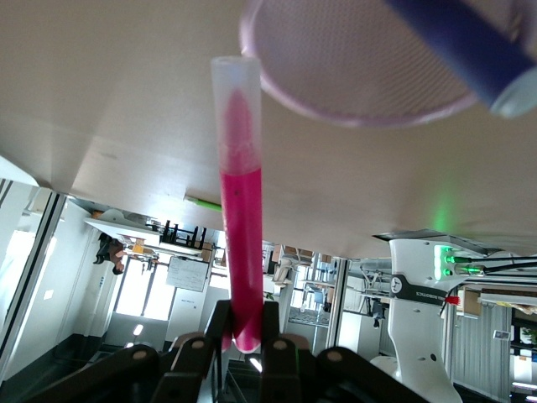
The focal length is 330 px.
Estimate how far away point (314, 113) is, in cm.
16.0
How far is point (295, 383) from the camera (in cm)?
9.2
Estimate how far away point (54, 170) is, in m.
0.83
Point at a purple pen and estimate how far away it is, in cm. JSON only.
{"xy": [470, 41], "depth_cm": 9.2}
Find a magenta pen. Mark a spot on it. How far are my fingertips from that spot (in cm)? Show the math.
Where the fingertips would meet: pixel (249, 321), depth ~ 16.4 cm
Magenta pen: pixel (239, 209), depth ~ 11.6 cm
Forward = object depth - fingertip depth = 11.6 - 16.4 = -4.8 cm
Right of the fingertips ~ 0.0 cm
Down from the fingertips ~ -5.7 cm
Total distance = sqrt(forward**2 + right**2 + down**2) = sqrt((-4.8)**2 + 0.0**2 + (-5.7)**2) = 7.5 cm
